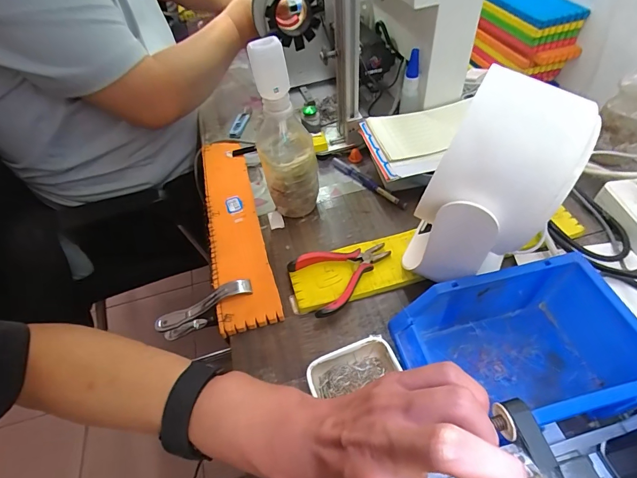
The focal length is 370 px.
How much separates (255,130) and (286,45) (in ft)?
0.510

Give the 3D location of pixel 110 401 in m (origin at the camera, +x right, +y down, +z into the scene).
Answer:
(-0.148, 0.115, 0.261)

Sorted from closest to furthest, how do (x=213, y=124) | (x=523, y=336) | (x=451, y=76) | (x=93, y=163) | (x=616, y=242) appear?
(x=523, y=336) < (x=616, y=242) < (x=451, y=76) < (x=93, y=163) < (x=213, y=124)

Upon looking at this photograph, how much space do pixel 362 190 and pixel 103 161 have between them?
0.439m

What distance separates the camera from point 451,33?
0.471m

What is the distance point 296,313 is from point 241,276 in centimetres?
8.0

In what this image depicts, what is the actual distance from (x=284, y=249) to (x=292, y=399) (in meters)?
0.247

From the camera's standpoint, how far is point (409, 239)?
0.441 meters

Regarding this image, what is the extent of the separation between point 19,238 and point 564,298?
779mm

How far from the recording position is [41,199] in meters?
0.649

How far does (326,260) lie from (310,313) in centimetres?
6.6

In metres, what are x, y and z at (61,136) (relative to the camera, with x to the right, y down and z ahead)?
(-0.397, -0.158, 0.567)

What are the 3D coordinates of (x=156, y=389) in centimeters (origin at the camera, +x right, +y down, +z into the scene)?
(-11.3, 10.5, 25.6)

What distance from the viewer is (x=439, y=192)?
301 mm

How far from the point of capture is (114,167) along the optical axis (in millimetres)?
632

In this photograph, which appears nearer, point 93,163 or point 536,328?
point 536,328

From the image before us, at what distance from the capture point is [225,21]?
0.644m

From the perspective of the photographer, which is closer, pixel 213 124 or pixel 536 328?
pixel 536 328

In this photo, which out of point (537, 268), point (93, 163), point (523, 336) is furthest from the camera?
point (93, 163)

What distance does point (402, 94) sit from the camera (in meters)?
0.560

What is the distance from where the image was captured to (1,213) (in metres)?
0.592

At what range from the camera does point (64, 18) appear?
44.5cm

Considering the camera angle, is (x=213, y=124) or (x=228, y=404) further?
(x=213, y=124)
